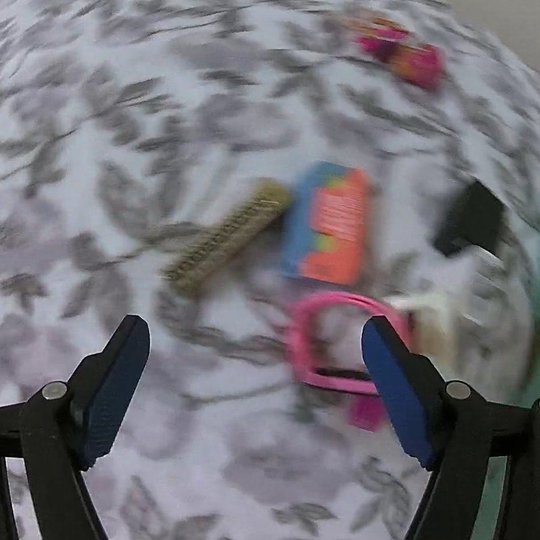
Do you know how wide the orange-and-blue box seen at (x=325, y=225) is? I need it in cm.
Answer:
4.5 cm
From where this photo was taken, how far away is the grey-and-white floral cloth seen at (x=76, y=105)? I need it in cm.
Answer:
22.0 cm
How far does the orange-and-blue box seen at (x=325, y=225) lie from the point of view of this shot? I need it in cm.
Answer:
18.6 cm
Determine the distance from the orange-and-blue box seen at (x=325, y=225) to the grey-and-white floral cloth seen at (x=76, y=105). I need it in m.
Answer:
0.193 m
